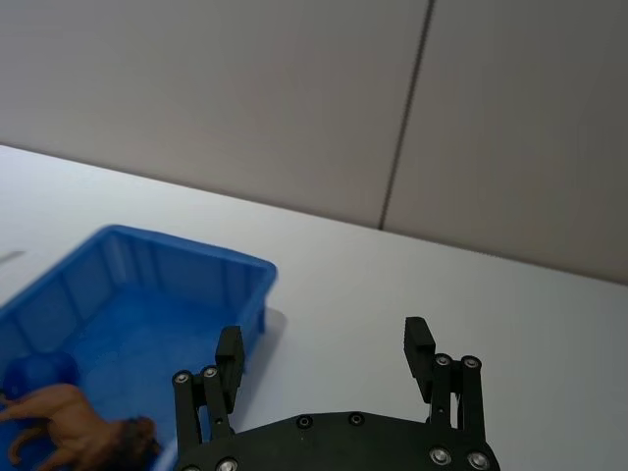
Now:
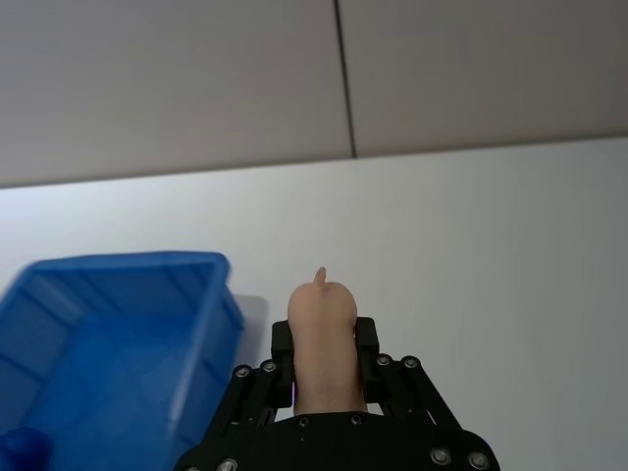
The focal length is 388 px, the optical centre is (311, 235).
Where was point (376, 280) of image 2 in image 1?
[379, 328]
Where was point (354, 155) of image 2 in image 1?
[380, 227]
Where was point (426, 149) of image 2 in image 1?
[440, 241]
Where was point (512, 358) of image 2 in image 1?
hidden
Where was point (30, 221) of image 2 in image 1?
[93, 193]
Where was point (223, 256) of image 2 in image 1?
[274, 267]
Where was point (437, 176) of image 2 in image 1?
[445, 264]
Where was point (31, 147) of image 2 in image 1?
[118, 135]
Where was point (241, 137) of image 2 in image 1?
[295, 184]
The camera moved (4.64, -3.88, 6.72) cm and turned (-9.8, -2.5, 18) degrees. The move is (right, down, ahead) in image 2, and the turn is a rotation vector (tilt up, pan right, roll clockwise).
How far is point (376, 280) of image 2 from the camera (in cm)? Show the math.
Match in image 1: (379, 328)
Lens distortion: small
Without the rotation = (379, 328) rotated by (9.8, 2.5, -18) degrees = (410, 234)
Parallax in y = 234 - 280 = -46 px
Pixels from centre = 234 - 235 = -1 px
Depth = (focal length * move down - pixels from centre * move ahead) / parallax = (388 * (-3.88) - (-1) * 6.72) / (-46) = (-1505.44 - (-6.72)) / (-46) = -1498.72 / (-46) = 32.6 cm
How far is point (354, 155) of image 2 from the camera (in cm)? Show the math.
Match in image 1: (380, 227)
Lens distortion: small
Without the rotation = (380, 227) rotated by (9.8, 2.5, -18) degrees = (383, 136)
Parallax in x = 383 - 354 = 29 px
Pixels from centre = 383 - 311 = 72 px
Depth = (focal length * move right - pixels from centre * move ahead) / parallax = (388 * 4.64 - 72 * 6.72) / 29 = (1800.32 - 483.84) / 29 = 1316.48 / 29 = 45.4 cm
